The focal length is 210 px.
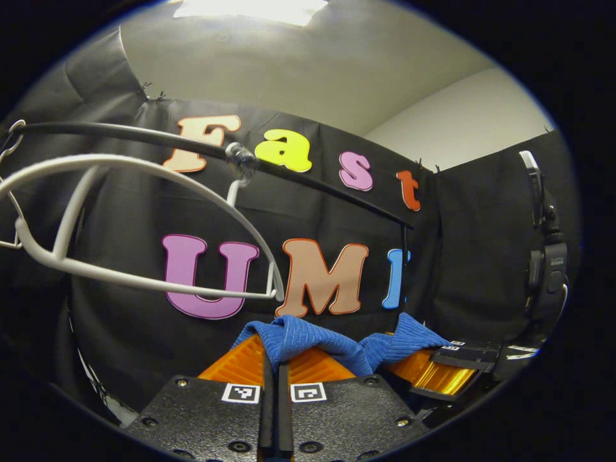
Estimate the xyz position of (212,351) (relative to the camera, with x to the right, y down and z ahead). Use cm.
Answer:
(-27.4, 41.9, 47.2)

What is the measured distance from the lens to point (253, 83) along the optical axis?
154.2 centimetres

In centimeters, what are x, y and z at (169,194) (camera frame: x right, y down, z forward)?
(-43.3, -13.8, 53.4)

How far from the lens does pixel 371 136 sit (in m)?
2.268

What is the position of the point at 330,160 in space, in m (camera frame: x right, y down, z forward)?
(0.106, -0.341, 0.835)

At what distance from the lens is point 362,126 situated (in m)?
2.215

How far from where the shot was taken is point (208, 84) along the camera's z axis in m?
1.387

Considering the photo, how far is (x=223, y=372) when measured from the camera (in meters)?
0.074

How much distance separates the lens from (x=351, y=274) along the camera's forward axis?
706mm

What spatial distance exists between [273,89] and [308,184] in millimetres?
2180

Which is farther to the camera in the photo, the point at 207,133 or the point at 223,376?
the point at 207,133

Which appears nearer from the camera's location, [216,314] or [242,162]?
[242,162]

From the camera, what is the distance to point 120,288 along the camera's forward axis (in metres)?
0.388

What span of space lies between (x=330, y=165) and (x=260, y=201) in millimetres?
371

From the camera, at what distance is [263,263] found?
0.614m

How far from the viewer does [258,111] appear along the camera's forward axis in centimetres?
79.7

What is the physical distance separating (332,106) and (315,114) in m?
0.239

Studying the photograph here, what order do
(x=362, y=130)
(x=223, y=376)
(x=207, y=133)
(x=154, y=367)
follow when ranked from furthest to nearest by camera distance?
(x=362, y=130) → (x=207, y=133) → (x=154, y=367) → (x=223, y=376)

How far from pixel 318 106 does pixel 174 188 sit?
2.124 metres

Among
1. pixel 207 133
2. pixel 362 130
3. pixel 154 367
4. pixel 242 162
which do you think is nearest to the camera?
pixel 242 162

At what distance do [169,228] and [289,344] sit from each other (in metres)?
0.585

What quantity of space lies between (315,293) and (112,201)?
76.0 cm

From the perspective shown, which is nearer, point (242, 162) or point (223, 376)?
point (223, 376)
